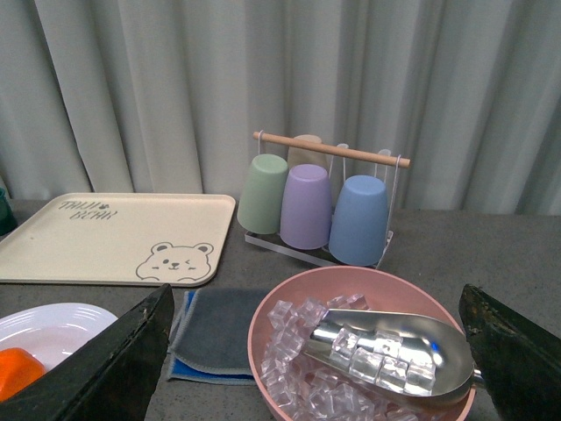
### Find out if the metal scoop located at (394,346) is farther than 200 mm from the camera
Yes.

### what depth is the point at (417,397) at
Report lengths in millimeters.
272 mm.

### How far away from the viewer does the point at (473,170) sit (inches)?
27.7 in.

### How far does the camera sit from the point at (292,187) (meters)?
0.478 m.

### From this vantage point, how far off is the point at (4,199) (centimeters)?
64.4 cm.

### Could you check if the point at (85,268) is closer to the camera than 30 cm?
No.

